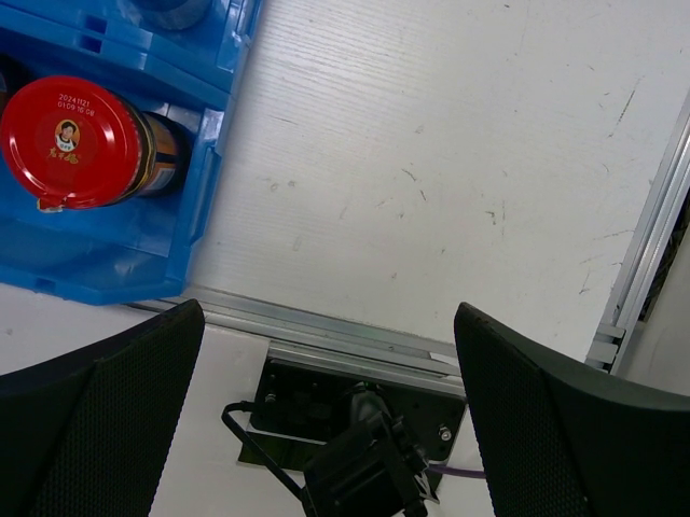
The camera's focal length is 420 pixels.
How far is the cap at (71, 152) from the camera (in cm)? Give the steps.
True size ≈ 6.3 cm
Edges: (71, 78), (71, 207)
Apparent size = 207 - 78 = 129 px
Distance from the camera = focal length * true size / apparent size = 420 * 6.3 / 129 = 20.5 cm
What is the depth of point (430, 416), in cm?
41.3
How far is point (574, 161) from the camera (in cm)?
38.2
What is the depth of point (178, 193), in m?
0.347
